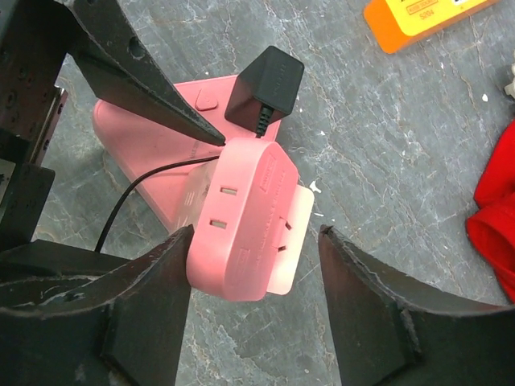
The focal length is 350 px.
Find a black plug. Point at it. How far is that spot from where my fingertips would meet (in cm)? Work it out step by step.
Where the fingertips would meet: at (256, 233), depth ≈ 15.0 cm
Black plug: at (268, 80), depth ≈ 19.4 cm
Ahead = object depth - fingertip depth = 19.4 - 15.0 = 4.4 cm
Right of the fingertips ≈ 0.6 cm
Down from the fingertips ≈ -8.0 cm
Distance = √(ahead² + right² + down²) = √(4.4² + 0.6² + (-8.0)²) = 9.1 cm
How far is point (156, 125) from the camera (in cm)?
21.5
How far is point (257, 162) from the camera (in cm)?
12.6
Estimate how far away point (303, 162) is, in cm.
28.4
